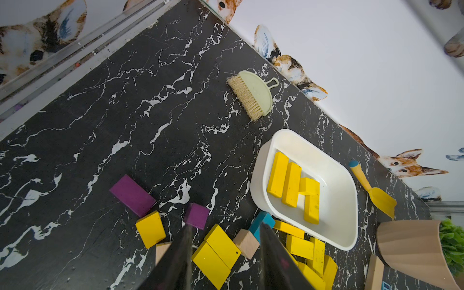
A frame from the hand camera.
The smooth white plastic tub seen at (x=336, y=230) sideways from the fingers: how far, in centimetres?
23.5 right

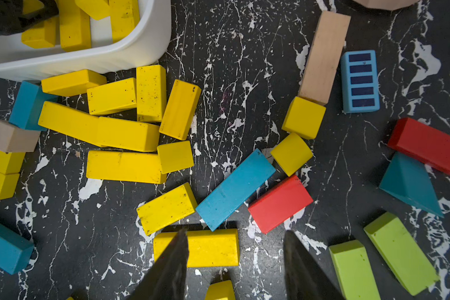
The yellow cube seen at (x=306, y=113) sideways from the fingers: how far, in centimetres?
6.5 right

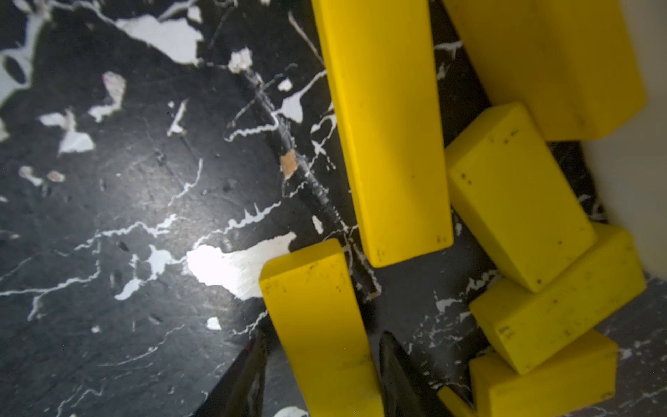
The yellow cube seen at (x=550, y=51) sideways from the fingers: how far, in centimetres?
5.6 right

